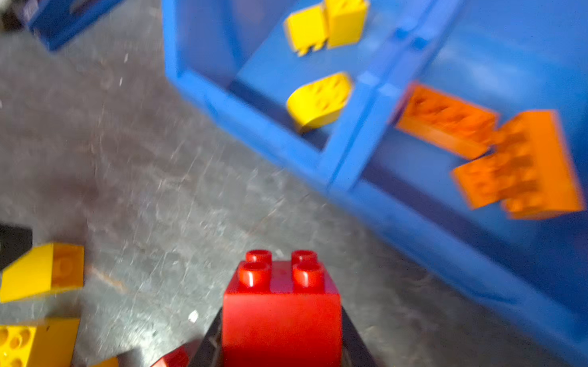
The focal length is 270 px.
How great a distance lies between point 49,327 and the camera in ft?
0.597

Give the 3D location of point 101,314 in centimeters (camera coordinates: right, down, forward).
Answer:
(-15.4, 9.7, 20.9)

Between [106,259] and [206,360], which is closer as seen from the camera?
[206,360]

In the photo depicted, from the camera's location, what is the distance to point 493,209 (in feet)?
0.726

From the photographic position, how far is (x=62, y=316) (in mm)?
209

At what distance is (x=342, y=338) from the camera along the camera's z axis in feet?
0.274

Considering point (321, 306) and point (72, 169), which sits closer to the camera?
point (321, 306)

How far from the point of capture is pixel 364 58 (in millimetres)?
262

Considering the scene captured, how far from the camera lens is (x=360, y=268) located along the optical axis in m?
0.214

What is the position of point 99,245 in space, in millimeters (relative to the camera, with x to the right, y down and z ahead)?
(-168, 50, 223)

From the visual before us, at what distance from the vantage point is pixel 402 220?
0.550 feet

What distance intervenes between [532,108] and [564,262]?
0.127 metres

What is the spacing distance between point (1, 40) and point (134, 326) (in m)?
0.363

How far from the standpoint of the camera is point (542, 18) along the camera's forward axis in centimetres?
23.5

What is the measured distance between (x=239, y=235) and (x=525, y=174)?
0.205m

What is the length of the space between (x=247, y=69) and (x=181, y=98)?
0.236ft

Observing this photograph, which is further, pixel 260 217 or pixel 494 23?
pixel 494 23
